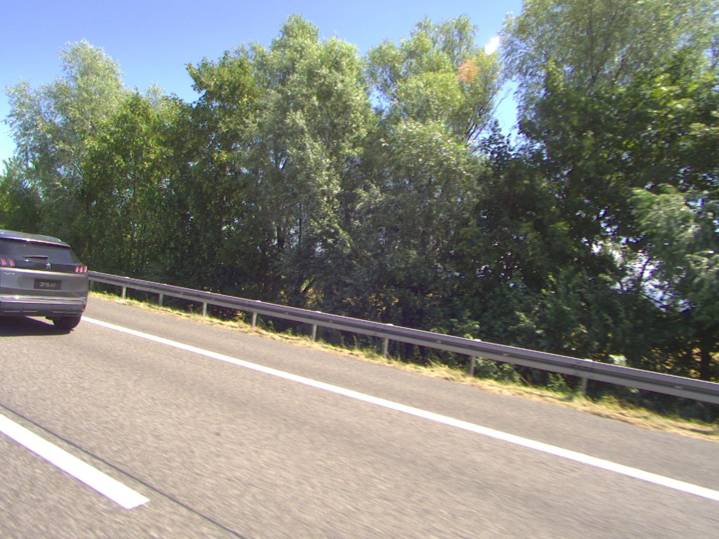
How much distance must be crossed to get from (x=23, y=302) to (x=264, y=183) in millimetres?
10881

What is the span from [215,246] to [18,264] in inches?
440

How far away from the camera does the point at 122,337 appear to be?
8.19 metres

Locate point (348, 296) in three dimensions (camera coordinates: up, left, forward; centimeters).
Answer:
(-79, 34, 1360)

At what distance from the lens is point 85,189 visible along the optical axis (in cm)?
2013

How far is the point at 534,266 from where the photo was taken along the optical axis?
12.0 metres

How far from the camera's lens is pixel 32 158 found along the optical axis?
67.7 feet

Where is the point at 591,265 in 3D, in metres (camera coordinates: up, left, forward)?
(0.10, -6.99, 13.83)

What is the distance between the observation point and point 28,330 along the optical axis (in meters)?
7.35

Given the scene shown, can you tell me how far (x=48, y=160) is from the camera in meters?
22.5

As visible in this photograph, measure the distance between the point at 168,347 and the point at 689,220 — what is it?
1075cm

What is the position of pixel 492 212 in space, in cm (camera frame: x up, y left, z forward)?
(166, -402, 1377)

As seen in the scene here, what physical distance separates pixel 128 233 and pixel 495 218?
53.1ft

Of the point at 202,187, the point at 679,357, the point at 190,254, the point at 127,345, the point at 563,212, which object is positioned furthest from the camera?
the point at 190,254

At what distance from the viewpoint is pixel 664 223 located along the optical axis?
31.1 feet

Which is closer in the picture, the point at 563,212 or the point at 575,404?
the point at 575,404

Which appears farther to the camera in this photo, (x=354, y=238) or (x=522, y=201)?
(x=354, y=238)

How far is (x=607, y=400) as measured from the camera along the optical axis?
8.41 meters

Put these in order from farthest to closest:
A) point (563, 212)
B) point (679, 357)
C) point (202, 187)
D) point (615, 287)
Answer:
point (202, 187)
point (563, 212)
point (679, 357)
point (615, 287)

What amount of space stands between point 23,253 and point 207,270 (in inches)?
423

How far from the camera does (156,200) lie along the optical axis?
1863 cm

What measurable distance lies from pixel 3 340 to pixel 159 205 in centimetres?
1377

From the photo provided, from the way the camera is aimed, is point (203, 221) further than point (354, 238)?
Yes
